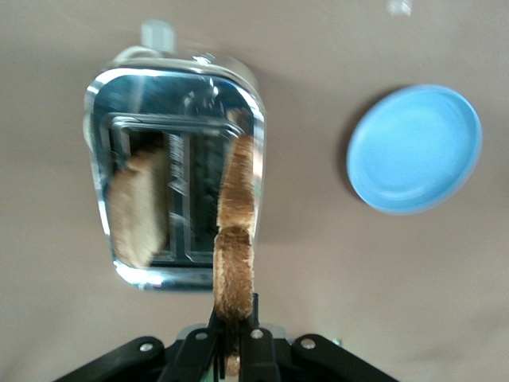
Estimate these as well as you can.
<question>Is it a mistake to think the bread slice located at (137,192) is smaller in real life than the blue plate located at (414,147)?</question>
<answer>no</answer>
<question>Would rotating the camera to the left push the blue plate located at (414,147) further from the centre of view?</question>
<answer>yes</answer>
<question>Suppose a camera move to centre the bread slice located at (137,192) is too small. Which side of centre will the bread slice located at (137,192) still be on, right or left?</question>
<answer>left</answer>
